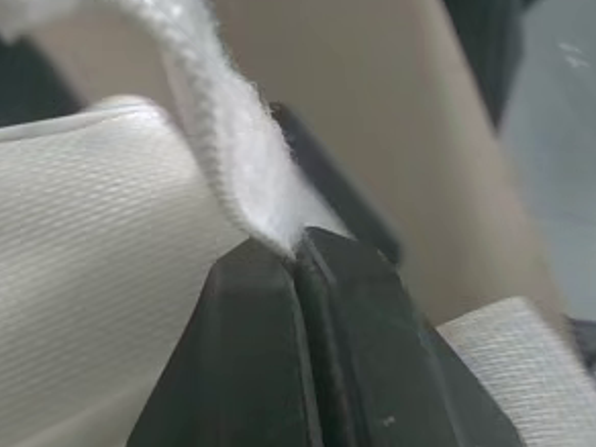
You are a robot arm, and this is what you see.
Q1. Please verify whether the lens is less than 60 millimetres from point [143, 133]. True or false?
A1. False.

Q2. So how far away from us is point [390, 184] in this picture in mm?
A2. 197 millimetres.

Q3. Tell me the distance between point [470, 215] and point [35, 409]. (in mm)
A3. 135 millimetres.

